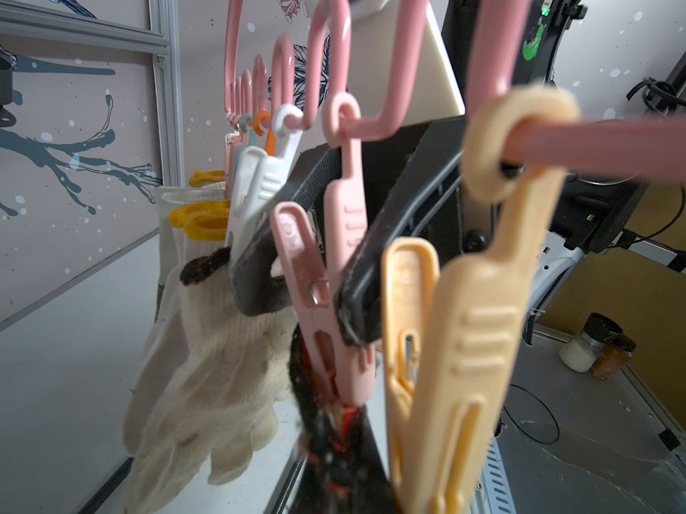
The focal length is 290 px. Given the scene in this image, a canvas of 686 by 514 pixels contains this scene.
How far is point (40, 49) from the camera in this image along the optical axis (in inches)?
17.90

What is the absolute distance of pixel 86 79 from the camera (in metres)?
0.538

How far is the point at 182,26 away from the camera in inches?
24.61

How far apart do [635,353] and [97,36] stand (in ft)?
4.569

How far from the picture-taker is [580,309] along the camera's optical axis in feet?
2.564

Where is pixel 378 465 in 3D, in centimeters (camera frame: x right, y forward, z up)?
(0.8, 6.9, -4.6)

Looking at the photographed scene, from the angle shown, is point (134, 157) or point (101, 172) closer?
point (101, 172)

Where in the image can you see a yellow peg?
(475, 338)

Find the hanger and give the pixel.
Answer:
[640,150]

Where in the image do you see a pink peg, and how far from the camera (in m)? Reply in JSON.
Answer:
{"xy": [344, 222], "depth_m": 0.081}

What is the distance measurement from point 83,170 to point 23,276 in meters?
0.218

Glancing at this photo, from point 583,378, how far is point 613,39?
669 millimetres

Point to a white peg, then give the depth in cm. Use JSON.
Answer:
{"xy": [261, 178], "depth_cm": 12.1}

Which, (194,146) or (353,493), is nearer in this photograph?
(353,493)

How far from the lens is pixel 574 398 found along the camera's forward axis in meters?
0.643

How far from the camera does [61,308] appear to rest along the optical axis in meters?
0.513

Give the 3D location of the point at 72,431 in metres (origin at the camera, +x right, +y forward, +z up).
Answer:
(-0.354, 0.373, -0.214)

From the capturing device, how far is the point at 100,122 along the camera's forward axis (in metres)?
0.593

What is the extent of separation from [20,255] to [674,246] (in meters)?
1.292

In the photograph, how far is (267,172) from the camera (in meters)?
0.122

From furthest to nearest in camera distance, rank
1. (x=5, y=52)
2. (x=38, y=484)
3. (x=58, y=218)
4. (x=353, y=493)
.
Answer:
1. (x=58, y=218)
2. (x=5, y=52)
3. (x=38, y=484)
4. (x=353, y=493)
